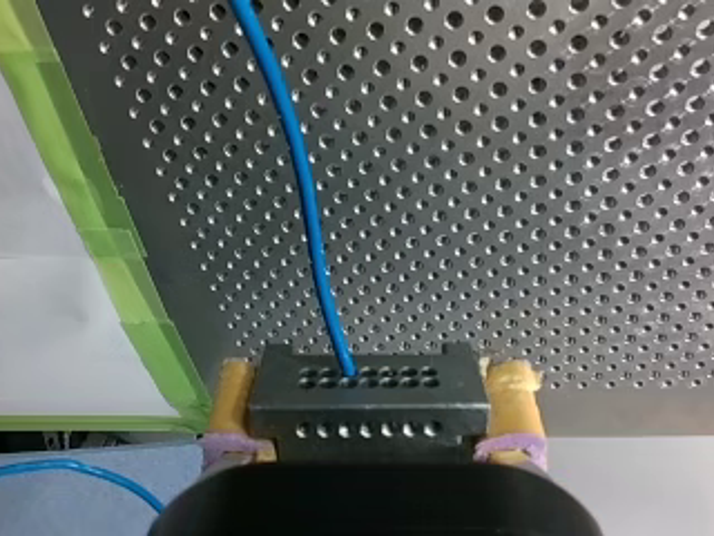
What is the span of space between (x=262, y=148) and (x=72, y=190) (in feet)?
0.449

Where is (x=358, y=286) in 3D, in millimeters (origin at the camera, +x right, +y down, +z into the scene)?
(1, 13, 474)

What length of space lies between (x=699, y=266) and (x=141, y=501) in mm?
562

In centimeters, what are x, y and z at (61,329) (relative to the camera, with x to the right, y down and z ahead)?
(-24.1, 5.0, 55.3)

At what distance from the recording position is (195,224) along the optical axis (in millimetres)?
455

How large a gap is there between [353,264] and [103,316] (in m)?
0.214

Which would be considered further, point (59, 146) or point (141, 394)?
point (141, 394)

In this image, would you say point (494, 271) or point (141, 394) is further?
point (141, 394)

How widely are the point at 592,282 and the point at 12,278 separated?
42.9 cm

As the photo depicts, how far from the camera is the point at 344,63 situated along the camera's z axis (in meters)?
0.365

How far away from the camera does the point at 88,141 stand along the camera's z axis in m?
0.421

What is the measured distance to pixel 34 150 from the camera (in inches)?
17.09

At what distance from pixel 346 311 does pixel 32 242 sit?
23.2cm

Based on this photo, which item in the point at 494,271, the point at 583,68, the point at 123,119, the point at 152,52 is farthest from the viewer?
the point at 494,271

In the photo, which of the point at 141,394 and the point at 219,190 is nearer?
the point at 219,190

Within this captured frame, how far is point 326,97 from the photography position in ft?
1.244

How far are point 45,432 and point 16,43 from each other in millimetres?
429

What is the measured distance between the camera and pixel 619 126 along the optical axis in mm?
367

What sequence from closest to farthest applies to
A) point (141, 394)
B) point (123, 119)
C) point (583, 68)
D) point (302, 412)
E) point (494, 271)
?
point (302, 412) → point (583, 68) → point (123, 119) → point (494, 271) → point (141, 394)

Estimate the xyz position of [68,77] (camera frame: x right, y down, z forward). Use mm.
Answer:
(-165, -109, 393)

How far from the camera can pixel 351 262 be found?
0.458 metres

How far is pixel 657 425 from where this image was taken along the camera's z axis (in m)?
0.532

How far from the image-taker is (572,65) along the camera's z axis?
1.145 feet
